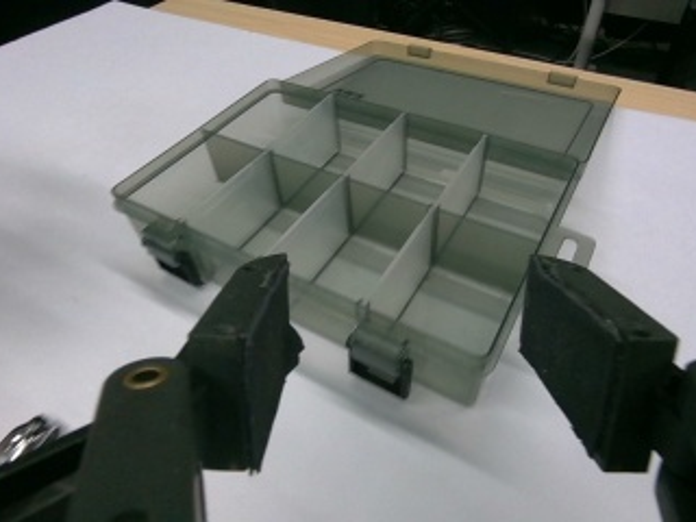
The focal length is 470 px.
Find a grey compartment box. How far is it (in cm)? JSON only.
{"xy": [388, 168], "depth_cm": 27.2}
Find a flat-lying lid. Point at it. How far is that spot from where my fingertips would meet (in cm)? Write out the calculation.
Where the fingertips would meet: pixel (404, 287), depth ≈ 11.2 cm
Flat-lying lid: pixel (544, 109), depth ≈ 33.1 cm
Forward = object depth − fingertip depth = 33.1 − 11.2 = 21.9 cm
Right of the fingertips ≈ 11.6 cm
Down from the fingertips ≈ -11.2 cm
Straight-line distance = √(forward² + right² + down²) = √(21.9² + 11.6² + (-11.2)²) = 27.2 cm
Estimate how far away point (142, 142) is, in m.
0.34
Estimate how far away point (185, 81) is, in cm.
39.4
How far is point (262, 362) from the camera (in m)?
0.07
